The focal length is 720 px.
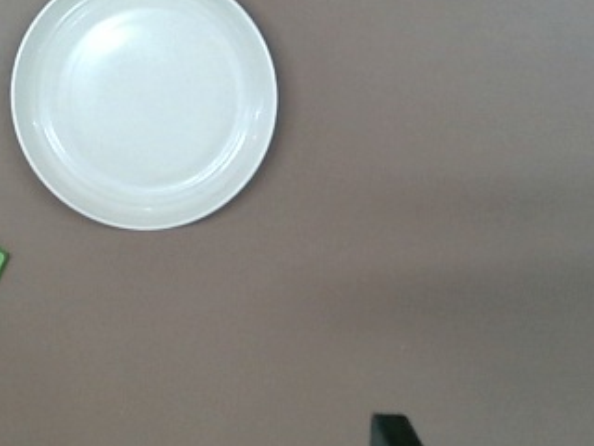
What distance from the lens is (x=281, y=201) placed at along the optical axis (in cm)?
57.7

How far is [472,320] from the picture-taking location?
61.6 cm

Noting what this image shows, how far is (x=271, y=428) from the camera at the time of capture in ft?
2.038

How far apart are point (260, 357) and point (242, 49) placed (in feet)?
0.828

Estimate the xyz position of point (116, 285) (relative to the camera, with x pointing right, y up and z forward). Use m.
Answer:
(-0.148, -0.051, 0.579)

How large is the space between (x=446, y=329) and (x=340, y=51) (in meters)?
0.244

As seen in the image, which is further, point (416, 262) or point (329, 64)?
point (416, 262)

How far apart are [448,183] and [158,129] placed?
23.3cm

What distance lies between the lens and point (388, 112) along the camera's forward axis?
56.9cm

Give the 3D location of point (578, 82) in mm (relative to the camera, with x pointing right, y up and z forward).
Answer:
(218, 110, 580)

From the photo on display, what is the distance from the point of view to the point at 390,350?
2.019 ft

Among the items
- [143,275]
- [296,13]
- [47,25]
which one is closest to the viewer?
[47,25]

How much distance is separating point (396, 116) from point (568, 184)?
15.0cm

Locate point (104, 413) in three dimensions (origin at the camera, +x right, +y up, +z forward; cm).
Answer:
(-16.2, -16.0, 60.4)

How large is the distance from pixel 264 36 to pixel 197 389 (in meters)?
0.294

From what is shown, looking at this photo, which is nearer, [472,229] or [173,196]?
[173,196]

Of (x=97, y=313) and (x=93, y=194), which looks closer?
(x=93, y=194)

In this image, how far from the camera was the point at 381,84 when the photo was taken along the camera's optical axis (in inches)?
22.19

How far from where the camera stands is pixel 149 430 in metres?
0.611

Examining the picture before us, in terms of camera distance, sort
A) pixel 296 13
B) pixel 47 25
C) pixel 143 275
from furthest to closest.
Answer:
pixel 143 275, pixel 296 13, pixel 47 25

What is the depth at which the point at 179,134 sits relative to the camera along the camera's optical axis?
0.550 meters

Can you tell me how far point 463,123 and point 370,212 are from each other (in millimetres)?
100

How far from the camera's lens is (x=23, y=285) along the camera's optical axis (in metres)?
0.571
